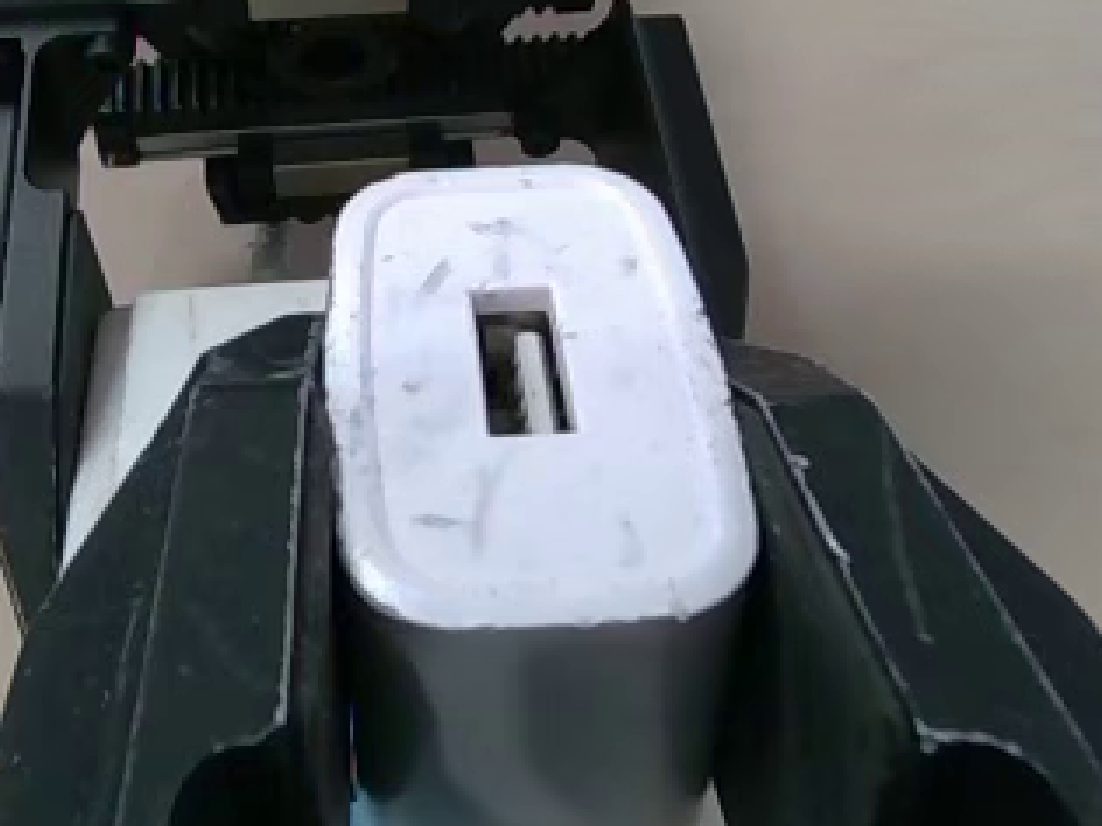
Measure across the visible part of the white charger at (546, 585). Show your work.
True span ≈ 2.0 cm
Endpoints: (358, 599), (745, 572)
Span in the image = √((745 - 358)² + (599 - 572)²) = 388 px
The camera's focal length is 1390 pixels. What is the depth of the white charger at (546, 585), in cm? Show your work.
Depth = focal length × true span / span in the image = 1390 × 2.0 / 388 = 7.2 cm
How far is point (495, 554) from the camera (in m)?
0.070
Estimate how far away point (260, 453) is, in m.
0.074
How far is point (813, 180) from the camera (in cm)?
20.7
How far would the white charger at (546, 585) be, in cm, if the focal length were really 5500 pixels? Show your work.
Depth = focal length × true span / span in the image = 5500 × 2.0 / 388 = 28.4 cm
